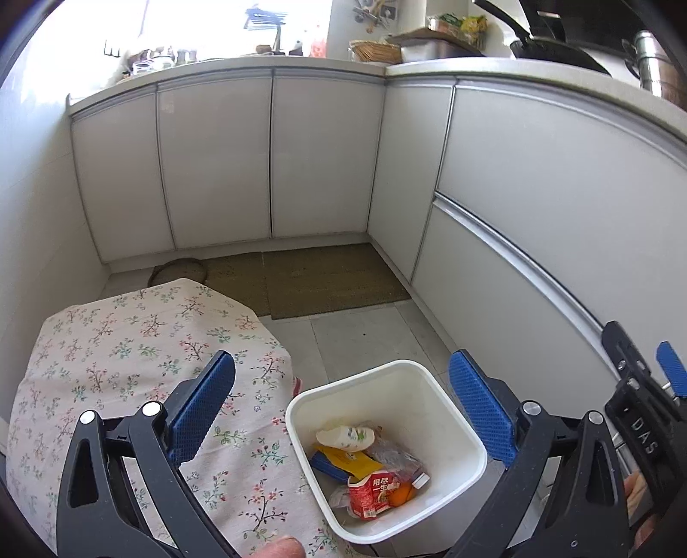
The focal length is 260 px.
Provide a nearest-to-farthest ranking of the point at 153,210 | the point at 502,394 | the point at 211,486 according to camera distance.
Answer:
the point at 502,394, the point at 211,486, the point at 153,210

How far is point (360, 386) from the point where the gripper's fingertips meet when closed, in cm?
26.8

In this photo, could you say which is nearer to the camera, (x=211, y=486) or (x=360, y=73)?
(x=211, y=486)

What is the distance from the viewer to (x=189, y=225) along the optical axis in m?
0.863

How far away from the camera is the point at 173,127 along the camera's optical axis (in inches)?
24.73

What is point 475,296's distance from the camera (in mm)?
562

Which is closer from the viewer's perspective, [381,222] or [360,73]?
[360,73]

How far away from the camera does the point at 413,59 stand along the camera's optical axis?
57.8 centimetres

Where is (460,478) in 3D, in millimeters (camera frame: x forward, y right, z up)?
(277, 170, -287)

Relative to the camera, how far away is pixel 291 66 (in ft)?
2.060

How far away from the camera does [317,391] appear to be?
33.3 centimetres

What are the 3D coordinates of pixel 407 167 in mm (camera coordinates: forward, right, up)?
(755, 201, 353)

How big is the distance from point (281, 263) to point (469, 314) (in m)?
0.715

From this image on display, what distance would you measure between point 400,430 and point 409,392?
122mm

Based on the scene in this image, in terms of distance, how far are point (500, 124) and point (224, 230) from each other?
94.3 centimetres

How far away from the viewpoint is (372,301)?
0.901 meters

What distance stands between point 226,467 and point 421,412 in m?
0.309

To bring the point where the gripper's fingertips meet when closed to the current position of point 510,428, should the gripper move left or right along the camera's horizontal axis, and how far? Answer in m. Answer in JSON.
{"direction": "right", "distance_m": 0.051}

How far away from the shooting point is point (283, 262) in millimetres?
1031

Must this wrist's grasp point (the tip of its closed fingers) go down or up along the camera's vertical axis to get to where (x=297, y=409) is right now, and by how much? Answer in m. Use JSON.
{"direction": "down", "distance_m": 0.136}

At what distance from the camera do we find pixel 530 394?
1.319ft

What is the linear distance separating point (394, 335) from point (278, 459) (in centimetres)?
58.4

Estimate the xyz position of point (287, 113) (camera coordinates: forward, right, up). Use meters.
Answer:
(0.740, -0.185, 0.557)

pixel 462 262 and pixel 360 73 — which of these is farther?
pixel 360 73

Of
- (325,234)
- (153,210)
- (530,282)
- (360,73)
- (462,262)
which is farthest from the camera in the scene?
(325,234)

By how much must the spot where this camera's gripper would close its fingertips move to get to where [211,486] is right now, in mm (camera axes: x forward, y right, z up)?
(76, -151, -202)

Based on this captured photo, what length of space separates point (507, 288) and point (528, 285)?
0.056 m
